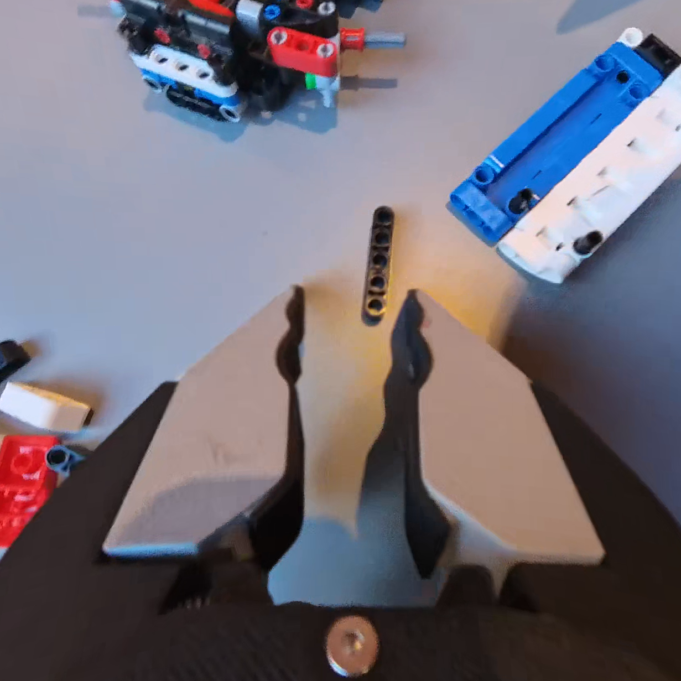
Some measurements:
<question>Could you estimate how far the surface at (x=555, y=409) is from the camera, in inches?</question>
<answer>roughly 3.4 inches</answer>
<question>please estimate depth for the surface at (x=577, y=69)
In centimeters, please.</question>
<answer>roughly 16.8 centimeters</answer>
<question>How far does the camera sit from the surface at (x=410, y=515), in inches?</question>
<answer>roughly 3.0 inches</answer>
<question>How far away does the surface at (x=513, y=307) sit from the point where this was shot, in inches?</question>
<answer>roughly 6.0 inches</answer>
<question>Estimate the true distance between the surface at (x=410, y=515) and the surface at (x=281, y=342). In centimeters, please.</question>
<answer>roughly 4.9 centimeters</answer>
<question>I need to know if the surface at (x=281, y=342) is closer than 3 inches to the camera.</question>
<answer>no</answer>
